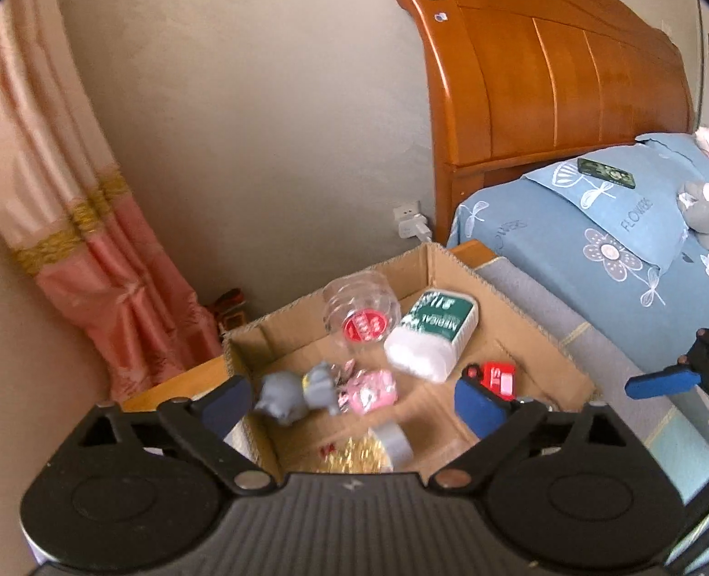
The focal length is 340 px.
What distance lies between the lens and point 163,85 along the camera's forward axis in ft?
1.846

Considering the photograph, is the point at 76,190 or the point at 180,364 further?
the point at 180,364

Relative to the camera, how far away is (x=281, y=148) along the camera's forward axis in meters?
0.764

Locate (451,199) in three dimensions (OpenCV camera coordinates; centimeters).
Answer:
(24.1, -22.1, 80.3)

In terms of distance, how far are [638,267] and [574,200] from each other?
0.226 m

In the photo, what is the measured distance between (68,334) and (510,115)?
108.3 centimetres

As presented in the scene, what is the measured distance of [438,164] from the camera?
2.612 ft

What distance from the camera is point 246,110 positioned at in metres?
0.677

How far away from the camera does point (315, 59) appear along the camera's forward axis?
2.157 feet

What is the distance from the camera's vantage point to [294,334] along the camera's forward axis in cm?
35.4

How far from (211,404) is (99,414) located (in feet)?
0.133

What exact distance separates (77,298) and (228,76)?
0.554 m

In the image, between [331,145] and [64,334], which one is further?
[331,145]

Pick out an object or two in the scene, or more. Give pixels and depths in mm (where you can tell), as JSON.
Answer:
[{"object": "pink trinket", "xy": [372, 391], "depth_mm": 282}, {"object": "red toy truck", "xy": [492, 380]}, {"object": "wooden headboard", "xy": [538, 85], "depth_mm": 678}, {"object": "open cardboard box", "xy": [282, 331], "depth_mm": 346}, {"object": "red label", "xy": [365, 327], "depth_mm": 326}, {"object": "blue flowered cover", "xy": [607, 249], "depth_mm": 566}]

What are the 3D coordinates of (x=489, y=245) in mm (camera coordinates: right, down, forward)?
(300, -97, 710)

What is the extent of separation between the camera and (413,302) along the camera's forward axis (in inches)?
15.65

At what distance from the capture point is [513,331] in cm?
29.0

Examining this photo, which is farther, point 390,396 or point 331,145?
point 331,145
